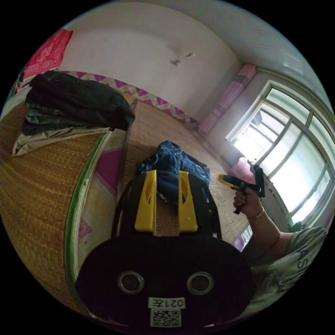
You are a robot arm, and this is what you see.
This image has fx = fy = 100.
I want to know how far pixel (x=110, y=172) is from the camera. (Unit: inches) Format: JSON
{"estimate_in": 13.1}
What is the direct line distance between pixel (x=135, y=160) and pixel (x=117, y=96) in inches? Format: JSON
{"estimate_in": 13.0}
Pixel (x=117, y=96): less than 7.3 inches from camera? Format: JSON
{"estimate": false}
What is the distance between the camera and pixel (x=102, y=164) in inches? Format: JSON
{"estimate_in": 13.1}
Which is the far one, pixel (x=101, y=183) or pixel (x=122, y=146)? Format: JSON
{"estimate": "pixel (x=122, y=146)"}
What is the Euclidean distance between pixel (x=122, y=146) and pixel (x=101, y=183) in inches? Format: JSON
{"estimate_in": 9.6}
For this image, is pixel (x=103, y=180) less than 8.2 inches away from the camera? Format: JSON
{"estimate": false}
